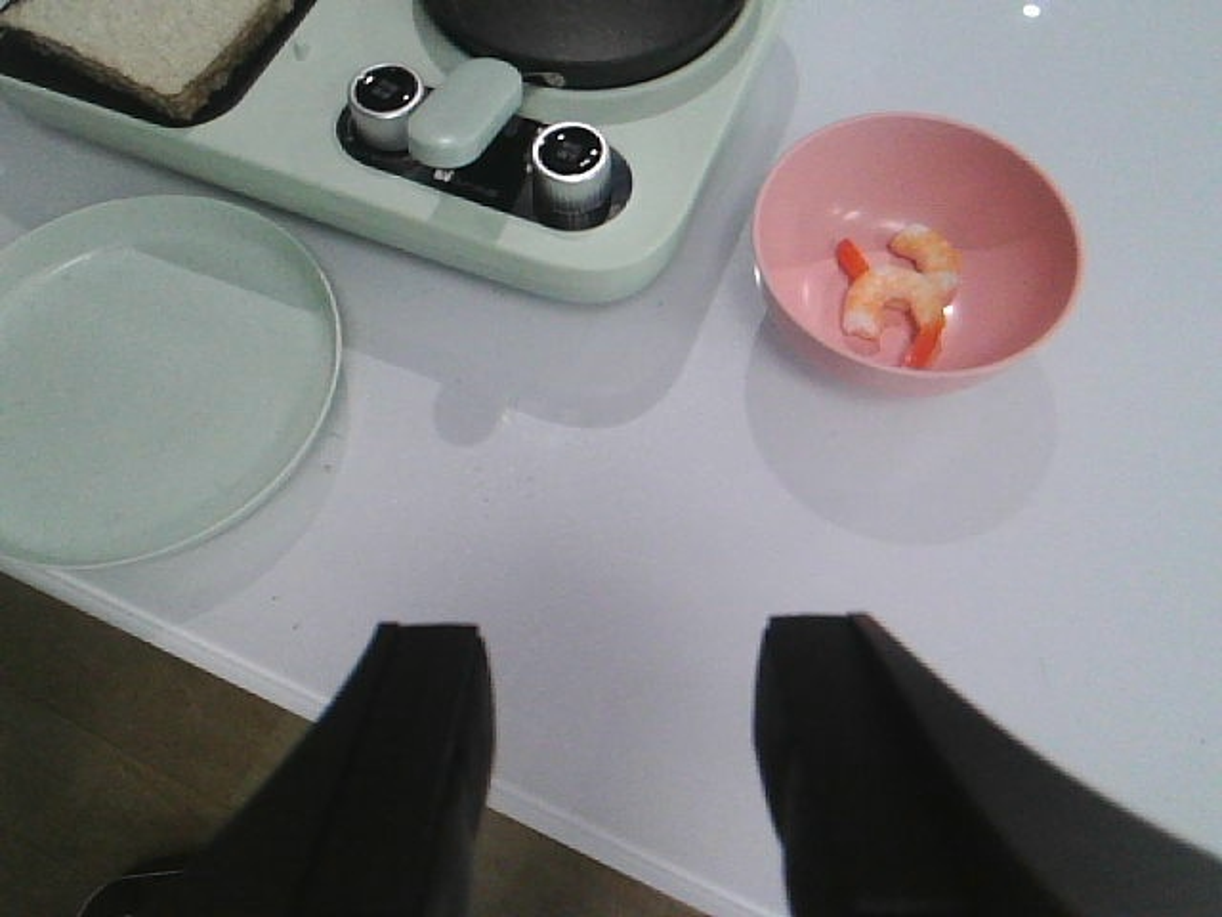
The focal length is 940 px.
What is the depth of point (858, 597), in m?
0.387
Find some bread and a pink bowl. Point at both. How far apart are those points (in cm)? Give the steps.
Bread: at (167, 52), depth ≈ 41.6 cm
Pink bowl: at (867, 176), depth ≈ 43.2 cm
Difference across the image ≈ 31.6 cm
Depth difference = 43.2 - 41.6 = 1.6 cm
Straight-line distance = √(difference across the image² + depth difference²) = √(31.6² + 1.6²) = 31.6 cm
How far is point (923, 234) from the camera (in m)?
0.436
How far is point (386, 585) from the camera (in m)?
0.388
